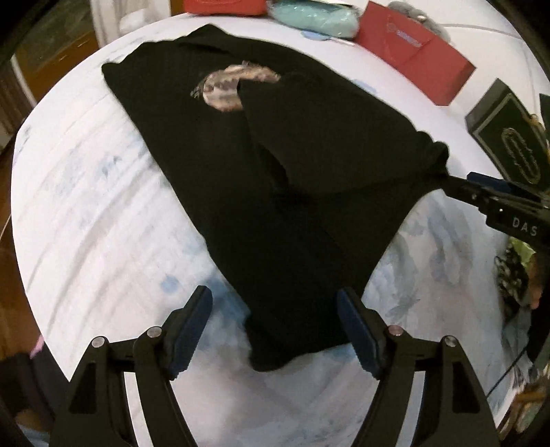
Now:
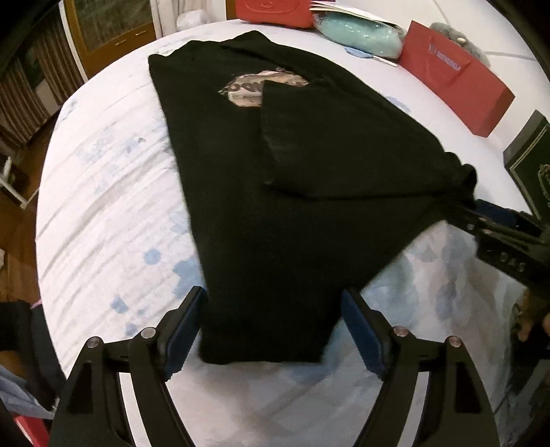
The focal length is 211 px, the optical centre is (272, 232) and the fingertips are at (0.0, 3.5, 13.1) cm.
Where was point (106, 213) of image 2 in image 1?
[101, 248]
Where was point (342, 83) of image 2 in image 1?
[311, 73]
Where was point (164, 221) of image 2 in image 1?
[172, 244]
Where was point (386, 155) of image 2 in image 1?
[370, 147]
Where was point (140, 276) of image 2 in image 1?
[163, 307]
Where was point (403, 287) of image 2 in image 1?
[403, 260]
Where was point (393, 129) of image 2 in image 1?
[370, 117]
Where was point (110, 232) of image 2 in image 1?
[113, 267]
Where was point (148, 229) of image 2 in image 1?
[156, 256]
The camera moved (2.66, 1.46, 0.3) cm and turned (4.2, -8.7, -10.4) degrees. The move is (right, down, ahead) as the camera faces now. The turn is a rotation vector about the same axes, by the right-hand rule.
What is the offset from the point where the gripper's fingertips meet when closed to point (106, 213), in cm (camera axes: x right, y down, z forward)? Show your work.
In image 1: (101, 248)
Lens distortion: too large to triangulate
Depth ≈ 12.9 cm
Right of the camera ≈ -13.2 cm
Down from the camera ≈ -1.5 cm
From the fingertips = (right, down, depth) − fingertips = (-13.2, -1.5, 12.9) − (0.0, 3.5, 13.1) = (-13.2, -5.0, -0.2) cm
Would closing now pinch that exact spot? no
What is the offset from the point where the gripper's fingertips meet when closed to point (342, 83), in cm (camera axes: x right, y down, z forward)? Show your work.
In image 1: (311, 73)
Lens distortion: large, but it has little effect on this depth
Without the rotation = (311, 73) rotated by (-4.2, 8.7, 10.4) degrees = (370, 101)
Parallax in x = 370 − 342 = 28 px
Pixels from centre = 370 − 272 = 98 px
Depth = (focal length × move right − pixels from centre × move ahead) / parallax = (211 × 2.66 − 98 × 0.3) / 28 = (561.26 − 29.4) / 28 = 531.86 / 28 = 19.0 cm
Right of the camera ≈ 8.1 cm
Down from the camera ≈ -17.3 cm
From the fingertips = (right, down, depth) − fingertips = (8.1, -17.3, 19.0) − (0.0, 3.5, 13.1) = (8.1, -20.8, 5.9) cm
Would closing now pinch that exact spot? no
